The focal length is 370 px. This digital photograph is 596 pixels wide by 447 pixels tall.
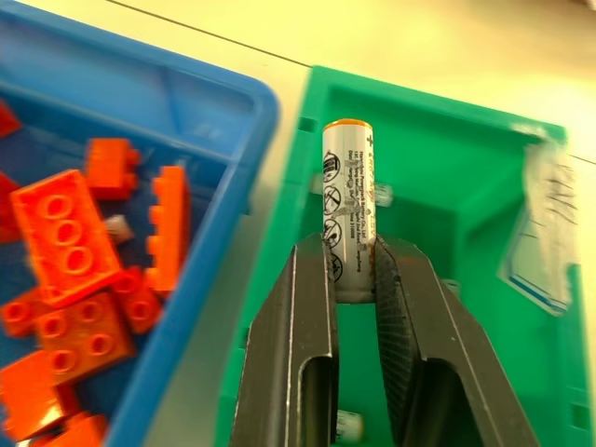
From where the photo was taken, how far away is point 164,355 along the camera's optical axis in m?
0.13

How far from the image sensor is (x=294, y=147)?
0.498 ft

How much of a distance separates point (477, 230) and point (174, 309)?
161 mm

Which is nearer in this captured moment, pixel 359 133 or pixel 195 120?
pixel 359 133

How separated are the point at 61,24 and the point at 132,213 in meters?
0.10

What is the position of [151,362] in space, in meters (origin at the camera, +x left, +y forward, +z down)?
(0.049, 0.125, 0.048)

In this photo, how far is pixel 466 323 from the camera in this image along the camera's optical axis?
62 millimetres

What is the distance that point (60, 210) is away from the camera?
0.557 ft

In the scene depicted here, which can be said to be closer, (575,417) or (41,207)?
(575,417)

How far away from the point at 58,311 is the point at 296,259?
140 millimetres

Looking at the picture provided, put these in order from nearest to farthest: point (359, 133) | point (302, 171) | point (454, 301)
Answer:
1. point (454, 301)
2. point (359, 133)
3. point (302, 171)

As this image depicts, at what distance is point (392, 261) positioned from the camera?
0.248 feet

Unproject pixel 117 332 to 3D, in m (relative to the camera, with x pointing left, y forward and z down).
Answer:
(0.079, 0.163, 0.049)

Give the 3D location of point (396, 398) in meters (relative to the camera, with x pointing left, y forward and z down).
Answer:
(-0.019, 0.066, 0.031)

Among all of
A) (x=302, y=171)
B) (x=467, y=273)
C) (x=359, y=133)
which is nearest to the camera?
(x=359, y=133)

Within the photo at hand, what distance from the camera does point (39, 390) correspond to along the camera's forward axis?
152 millimetres

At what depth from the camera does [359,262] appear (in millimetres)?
89

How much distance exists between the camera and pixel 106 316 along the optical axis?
0.542ft

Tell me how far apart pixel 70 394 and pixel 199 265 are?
0.288 ft

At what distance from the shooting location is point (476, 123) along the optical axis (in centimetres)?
16.1

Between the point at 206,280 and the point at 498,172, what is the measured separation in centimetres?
15.0

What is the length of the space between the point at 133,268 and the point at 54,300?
0.04 meters
